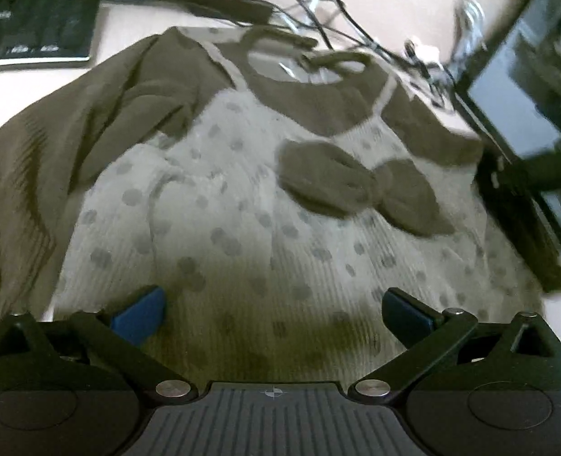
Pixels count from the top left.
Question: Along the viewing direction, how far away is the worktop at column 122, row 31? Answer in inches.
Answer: Around 10.9 in.

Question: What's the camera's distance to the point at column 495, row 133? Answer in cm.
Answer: It's roughly 47.1 cm from the lens.

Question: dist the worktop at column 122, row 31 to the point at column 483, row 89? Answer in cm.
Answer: Around 56.1 cm, point to point.

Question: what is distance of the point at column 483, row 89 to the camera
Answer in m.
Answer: That's 0.484 m.

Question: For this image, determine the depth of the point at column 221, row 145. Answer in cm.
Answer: Maybe 21.6 cm.

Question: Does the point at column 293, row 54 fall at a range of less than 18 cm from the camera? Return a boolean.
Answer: False

